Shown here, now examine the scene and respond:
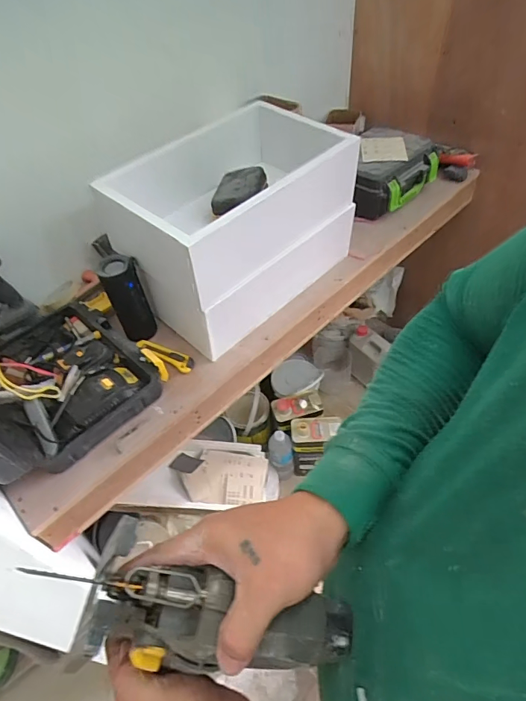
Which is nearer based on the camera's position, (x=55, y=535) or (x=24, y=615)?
(x=24, y=615)

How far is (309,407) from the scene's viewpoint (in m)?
1.484

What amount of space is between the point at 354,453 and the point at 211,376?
0.595 metres

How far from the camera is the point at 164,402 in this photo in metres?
0.836

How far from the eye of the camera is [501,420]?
9.18 inches

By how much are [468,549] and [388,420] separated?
11.9 centimetres

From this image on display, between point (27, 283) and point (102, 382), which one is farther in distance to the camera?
point (27, 283)

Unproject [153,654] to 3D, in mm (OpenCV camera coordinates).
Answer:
(-73, 202, 288)

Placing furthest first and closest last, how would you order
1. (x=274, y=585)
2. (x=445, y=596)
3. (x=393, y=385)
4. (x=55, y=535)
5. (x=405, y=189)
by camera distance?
1. (x=405, y=189)
2. (x=55, y=535)
3. (x=393, y=385)
4. (x=274, y=585)
5. (x=445, y=596)

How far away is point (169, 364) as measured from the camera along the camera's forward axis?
0.889 metres

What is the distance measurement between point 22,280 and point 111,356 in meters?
0.535

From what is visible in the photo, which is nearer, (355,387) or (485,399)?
(485,399)

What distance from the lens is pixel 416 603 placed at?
250 mm

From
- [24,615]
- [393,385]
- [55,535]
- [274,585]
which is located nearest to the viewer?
[274,585]

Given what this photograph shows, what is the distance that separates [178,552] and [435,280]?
181.3 centimetres

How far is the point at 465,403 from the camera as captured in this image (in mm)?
286

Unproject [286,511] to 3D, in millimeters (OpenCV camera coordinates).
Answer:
(16, 108, 291)

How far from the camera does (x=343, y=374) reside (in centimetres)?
180.8

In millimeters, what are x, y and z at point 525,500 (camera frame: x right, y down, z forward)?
(126, 72, 208)

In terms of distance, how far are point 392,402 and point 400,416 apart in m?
0.014

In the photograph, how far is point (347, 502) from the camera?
0.995ft

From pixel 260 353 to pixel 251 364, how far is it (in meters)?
0.032

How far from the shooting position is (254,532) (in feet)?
0.929
